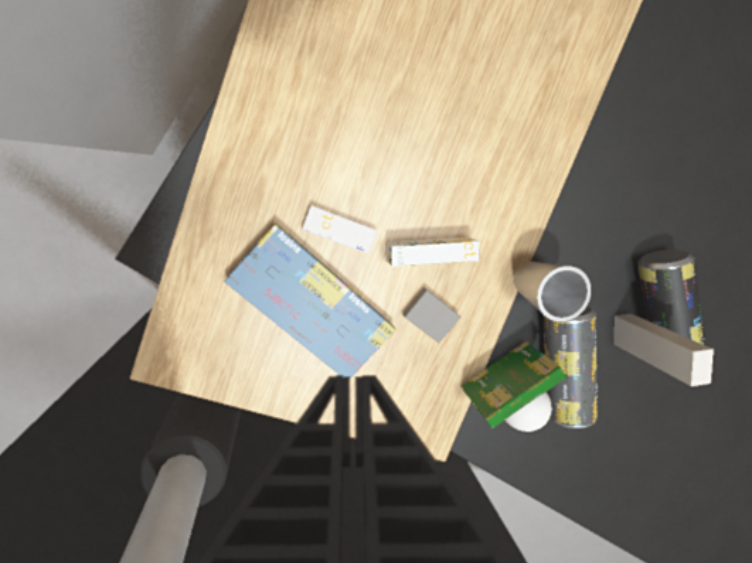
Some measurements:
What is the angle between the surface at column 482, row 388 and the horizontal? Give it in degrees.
90 degrees

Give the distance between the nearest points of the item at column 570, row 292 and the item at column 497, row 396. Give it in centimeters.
4.8cm

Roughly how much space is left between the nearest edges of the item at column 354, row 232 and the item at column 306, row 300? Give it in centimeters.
1.3cm

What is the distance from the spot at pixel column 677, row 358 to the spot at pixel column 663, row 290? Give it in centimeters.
7.9cm

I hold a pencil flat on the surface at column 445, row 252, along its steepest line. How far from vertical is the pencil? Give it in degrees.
90 degrees

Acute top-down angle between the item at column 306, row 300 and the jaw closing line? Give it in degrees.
43 degrees

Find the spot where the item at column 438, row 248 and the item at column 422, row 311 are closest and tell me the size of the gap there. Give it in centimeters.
3.3cm

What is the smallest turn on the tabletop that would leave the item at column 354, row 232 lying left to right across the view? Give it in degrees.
22 degrees

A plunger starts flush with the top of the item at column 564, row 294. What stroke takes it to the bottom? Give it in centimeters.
6.6cm

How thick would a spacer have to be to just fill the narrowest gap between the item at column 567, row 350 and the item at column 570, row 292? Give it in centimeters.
1.3cm

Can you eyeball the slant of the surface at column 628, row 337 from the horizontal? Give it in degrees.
90 degrees

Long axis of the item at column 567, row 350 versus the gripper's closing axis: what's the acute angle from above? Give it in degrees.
83 degrees

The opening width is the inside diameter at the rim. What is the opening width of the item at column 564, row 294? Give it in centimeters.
5.0cm

